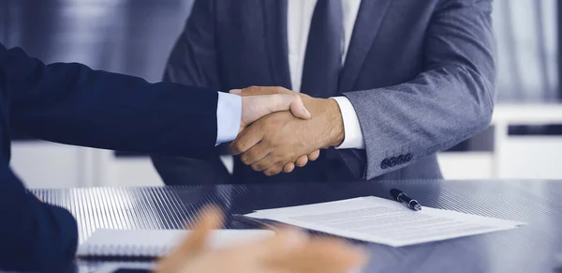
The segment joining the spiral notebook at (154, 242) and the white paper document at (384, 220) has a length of 0.29 meters.
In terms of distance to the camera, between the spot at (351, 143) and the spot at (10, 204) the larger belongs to the spot at (351, 143).
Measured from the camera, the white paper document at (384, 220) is 1.35 meters away.
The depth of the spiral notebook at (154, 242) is 1.20 meters.
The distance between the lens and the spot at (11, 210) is 1.10 meters.
